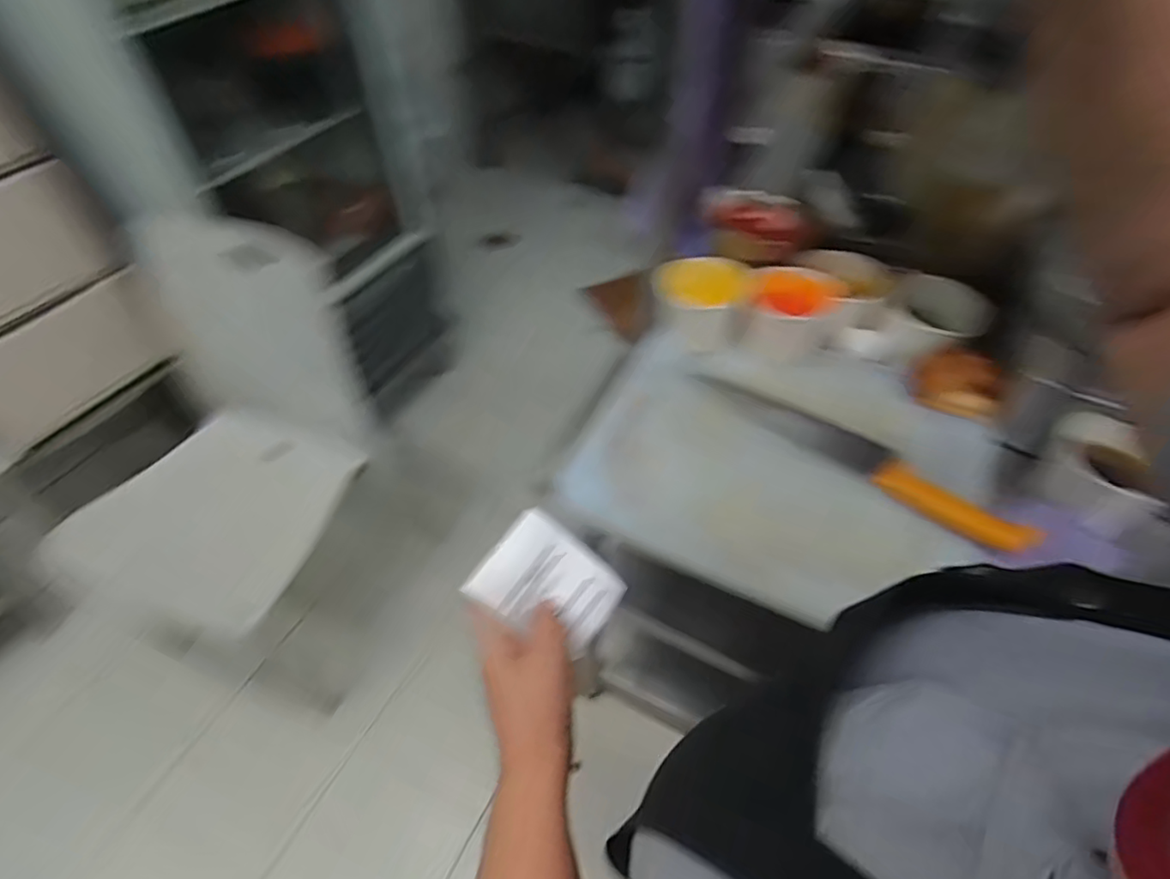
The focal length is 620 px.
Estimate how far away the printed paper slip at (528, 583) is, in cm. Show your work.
Edge pixels: (494, 546), (602, 630)
Actual span ~ 9.9 cm
Span in the image = sqrt((602 - 494)**2 + (630 - 546)**2) = 137 px
Distance from the camera = focal length * actual span / span in the image = 620 * 9.9 / 137 = 44.8 cm
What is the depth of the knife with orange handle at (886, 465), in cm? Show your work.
Edge pixels: (707, 374), (1028, 549)
Actual span ~ 38.9 cm
Span in the image = sqrt((1028 - 707)**2 + (549 - 374)**2) = 366 px
Distance from the camera = focal length * actual span / span in the image = 620 * 38.9 / 366 = 65.9 cm
